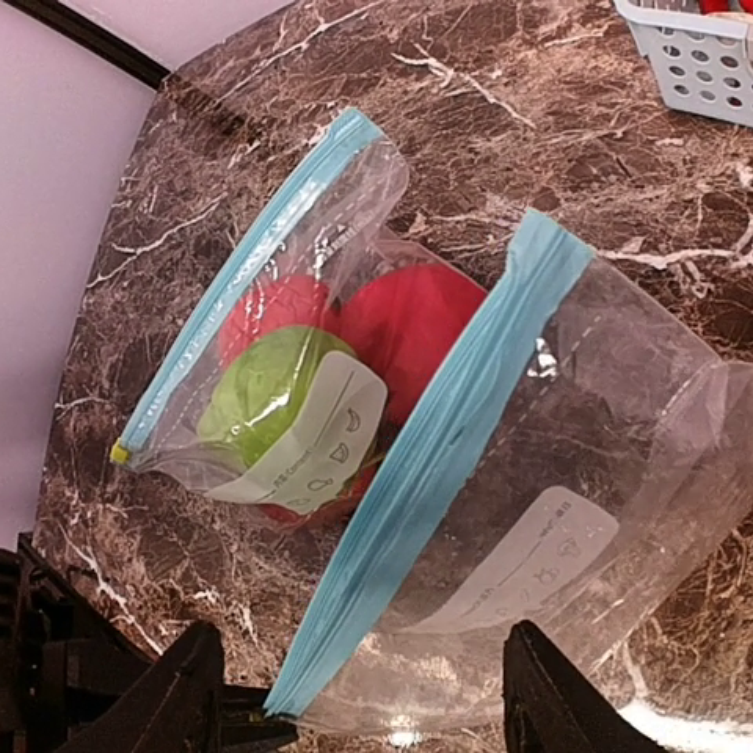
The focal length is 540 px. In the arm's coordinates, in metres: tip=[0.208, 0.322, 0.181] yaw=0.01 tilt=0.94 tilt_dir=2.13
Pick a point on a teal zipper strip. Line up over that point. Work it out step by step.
Teal zipper strip: at (436, 451)
Spot straight below the gripper: (576, 580)
Gap right in the image ≈ 0.006 m (as if seen from straight overhead; perspective puts the point's pixel left of the landing spot)
Gap up in the image ≈ 0.041 m
Image right, in the arm's axes = (cos(yaw), sin(yaw)) = (cos(0.01), sin(0.01)) = (1.000, 0.010)
Image up, in the arm's axes = (-sin(yaw), cos(yaw)) = (-0.010, 1.000)
Move = gap right * image right + gap up * image up = 0.006 * (1.000, 0.010) + 0.041 * (-0.010, 1.000) = (0.006, 0.041) m
Goal = tip + move = (0.208, 0.322) + (0.006, 0.041) = (0.214, 0.363) m
Distance to move = sqrt(0.006^2 + 0.041^2) = 0.041 m
Lined up before moving (within 0.02 m)? 0.041 >= 0.02, so no
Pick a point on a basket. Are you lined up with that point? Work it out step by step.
Basket: at (702, 55)
Spot straight below the gripper: (576, 580)
Gap right in the image ≈ 0.114 m
Gap up in the image ≈ 0.218 m
Image right, in the arm's axes = (cos(yaw), sin(yaw)) = (cos(0.01), sin(0.01)) = (1.000, 0.010)
Image up, in the arm's axes = (-sin(yaw), cos(yaw)) = (-0.010, 1.000)
Move = gap right * image right + gap up * image up = 0.114 * (1.000, 0.010) + 0.218 * (-0.010, 1.000) = (0.112, 0.219) m
Goal = tip + move = (0.208, 0.322) + (0.112, 0.219) = (0.320, 0.541) m
Distance to move = sqrt(0.112^2 + 0.219^2) = 0.246 m
Lined up (within 0.02 m)? 0.246 >= 0.02, so no
